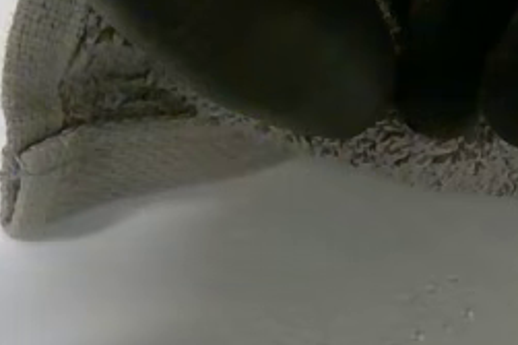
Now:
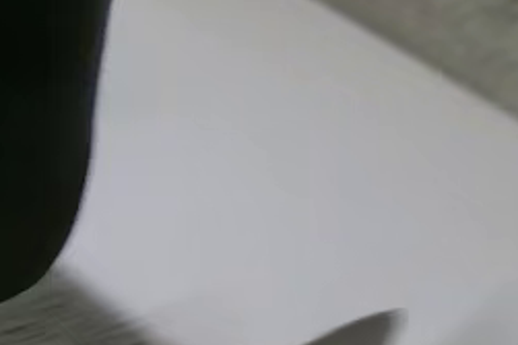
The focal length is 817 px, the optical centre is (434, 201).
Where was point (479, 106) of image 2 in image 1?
out of view
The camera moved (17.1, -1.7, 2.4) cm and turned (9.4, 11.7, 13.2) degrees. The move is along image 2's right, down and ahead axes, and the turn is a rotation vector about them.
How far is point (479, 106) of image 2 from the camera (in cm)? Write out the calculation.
Same point in image 1: out of view, so can't triangulate
Estimated depth ≈ 60.1 cm
